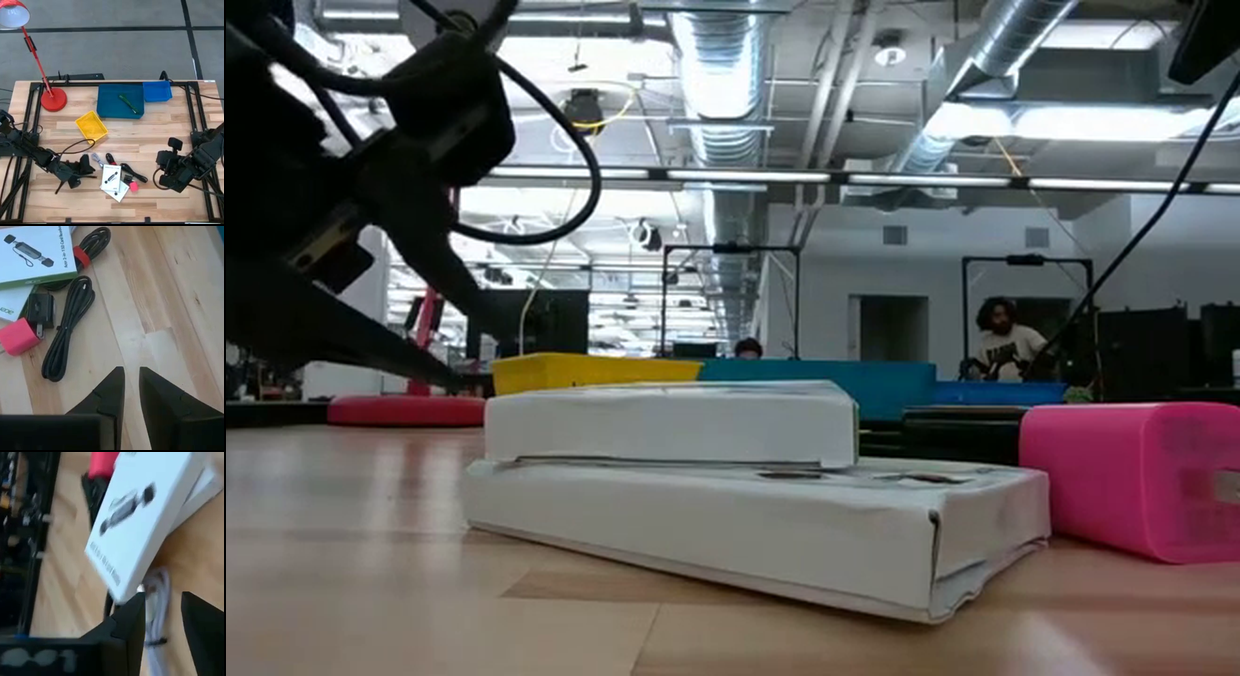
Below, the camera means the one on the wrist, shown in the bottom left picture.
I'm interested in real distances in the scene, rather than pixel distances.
How far from pixel <178, 612> is pixel <81, 549>? Use a full sentence.
Pixel <178, 612> lies at a distance from pixel <81, 549> of about 229 millimetres.
What's the 3D distance pixel <105, 553> to pixel <163, 595>? Use a full sentence.
Measured in 3D, the distance from pixel <105, 553> to pixel <163, 595> is 65 millimetres.
quick q: pixel <178, 612> under 300 millimetres from the cam? Return a boolean.
True
Depth-wise, pixel <105, 553> or pixel <46, 466>: which comes first? Use a full sentence.
Of pixel <105, 553> and pixel <46, 466>, the one in front from the camera's view is pixel <105, 553>.
Pixel <193, 598> is how far from the camera? Tell me briefly.
The depth at pixel <193, 598> is 90 millimetres.
Please report the distance between the lens and pixel <104, 509>. Use a full sentence.
In this image, the depth of pixel <104, 509> is roughly 194 millimetres.
In this picture, how far from the camera is pixel <163, 595>? Use a full sentence.
The distance from the camera to pixel <163, 595> comes out to 155 millimetres.
